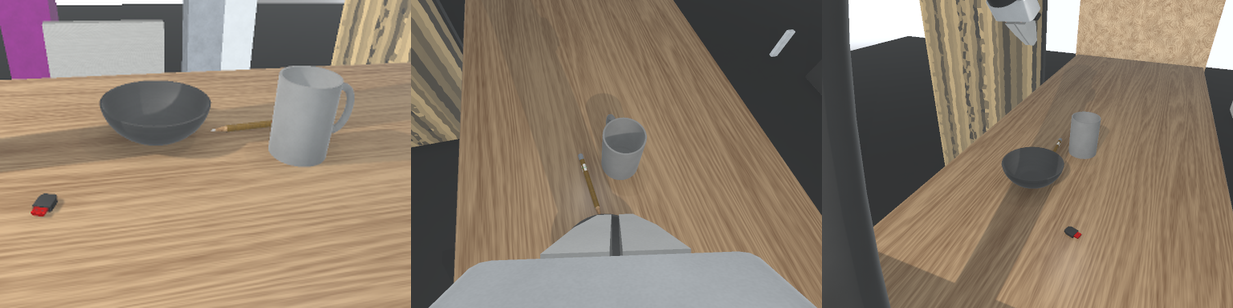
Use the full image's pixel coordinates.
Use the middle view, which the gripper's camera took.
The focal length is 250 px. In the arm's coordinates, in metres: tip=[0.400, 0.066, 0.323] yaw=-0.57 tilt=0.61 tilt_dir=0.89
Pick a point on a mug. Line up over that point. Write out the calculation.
Mug: at (622, 142)
Spot straight below the gripper: (602, 270)
Offset right in the image ≈ 0.041 m
Offset up in the image ≈ 0.232 m
Image right, in the arm's axes = (cos(yaw), sin(yaw)) = (cos(-0.57), sin(-0.57)) = (0.842, -0.540)
Image up, in the arm's axes = (-sin(yaw), cos(yaw)) = (0.540, 0.842)
Move = offset right · image right + offset up · image up = 0.041 · (0.842, -0.540) + 0.232 · (0.540, 0.842) = (0.160, 0.173) m
Target = tip + move = (0.400, 0.066) + (0.160, 0.173) = (0.560, 0.239) m
Distance to move = √(0.160² + 0.173²) = 0.236 m
Lined up before the move (within 0.02 m)? 0.236 ≥ 0.02, so no
